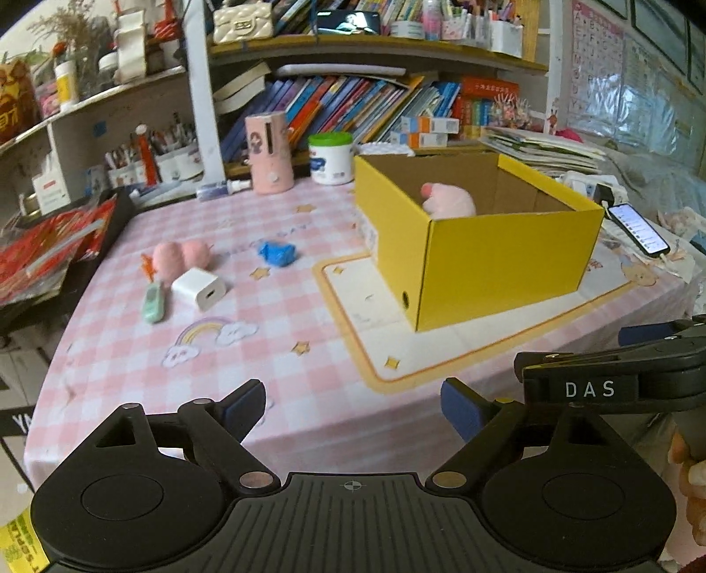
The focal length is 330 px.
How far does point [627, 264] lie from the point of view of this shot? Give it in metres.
0.425 m.
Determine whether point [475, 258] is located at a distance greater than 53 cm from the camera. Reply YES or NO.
NO.
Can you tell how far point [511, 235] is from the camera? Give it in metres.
0.271 m.
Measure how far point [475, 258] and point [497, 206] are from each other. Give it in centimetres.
28.0 cm.
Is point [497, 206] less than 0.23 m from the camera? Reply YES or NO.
NO.
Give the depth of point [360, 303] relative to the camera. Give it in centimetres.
35.7 cm.
